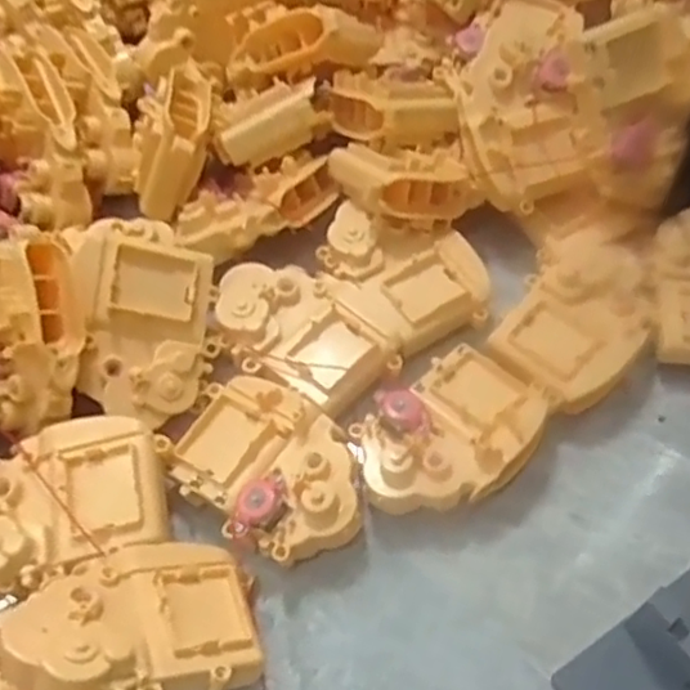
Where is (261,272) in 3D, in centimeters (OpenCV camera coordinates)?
(-4.4, -3.9, 44.8)

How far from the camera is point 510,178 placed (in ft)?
1.474

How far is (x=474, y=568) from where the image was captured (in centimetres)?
37.8

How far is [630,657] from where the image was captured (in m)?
0.335

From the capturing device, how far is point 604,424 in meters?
0.416

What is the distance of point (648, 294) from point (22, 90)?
0.365 meters

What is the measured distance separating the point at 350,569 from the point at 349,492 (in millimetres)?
41

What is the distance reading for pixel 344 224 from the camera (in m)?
0.461

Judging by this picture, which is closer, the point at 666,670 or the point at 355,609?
the point at 666,670

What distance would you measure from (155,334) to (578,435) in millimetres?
229

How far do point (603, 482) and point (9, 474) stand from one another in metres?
0.294

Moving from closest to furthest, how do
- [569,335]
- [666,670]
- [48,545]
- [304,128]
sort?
1. [666,670]
2. [48,545]
3. [569,335]
4. [304,128]

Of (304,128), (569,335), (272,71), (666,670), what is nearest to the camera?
(666,670)

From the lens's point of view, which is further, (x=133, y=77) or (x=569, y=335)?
(x=133, y=77)

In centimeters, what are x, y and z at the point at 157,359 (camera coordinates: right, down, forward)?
(-9.4, 0.9, 41.8)

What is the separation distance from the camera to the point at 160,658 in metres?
0.318

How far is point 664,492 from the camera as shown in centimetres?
39.0

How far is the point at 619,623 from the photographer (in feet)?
1.122

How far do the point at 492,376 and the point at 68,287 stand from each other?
0.214 m

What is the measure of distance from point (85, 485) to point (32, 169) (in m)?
0.200

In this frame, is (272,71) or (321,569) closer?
(321,569)

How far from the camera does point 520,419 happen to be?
0.389 meters

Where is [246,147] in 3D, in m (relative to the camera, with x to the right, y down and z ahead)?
(-0.053, -0.109, 0.466)
